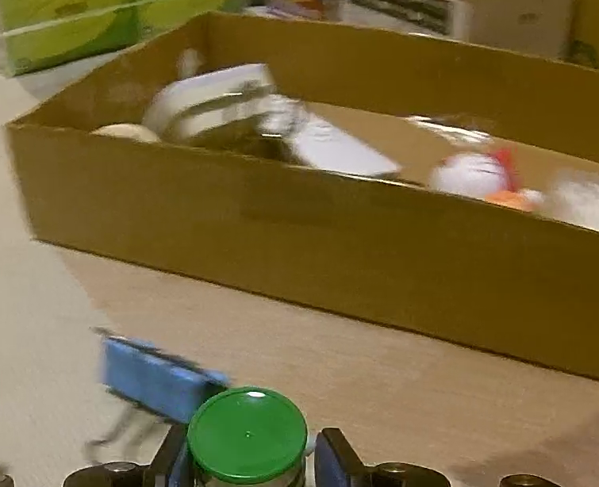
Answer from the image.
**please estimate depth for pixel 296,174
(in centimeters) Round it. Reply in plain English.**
Relative to the camera, pixel 296,174 sits at a depth of 21cm.

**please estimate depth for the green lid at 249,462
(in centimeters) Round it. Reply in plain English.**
Relative to the camera, the green lid at 249,462 sits at a depth of 12cm.

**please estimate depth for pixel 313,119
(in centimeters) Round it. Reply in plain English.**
Relative to the camera, pixel 313,119 sits at a depth of 36cm.

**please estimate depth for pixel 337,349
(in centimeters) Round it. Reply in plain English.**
Relative to the camera, pixel 337,349 sits at a depth of 23cm.

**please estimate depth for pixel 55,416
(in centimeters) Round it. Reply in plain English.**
Relative to the camera, pixel 55,416 sits at a depth of 19cm.

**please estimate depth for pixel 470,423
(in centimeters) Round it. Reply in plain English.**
Relative to the camera, pixel 470,423 sits at a depth of 20cm.

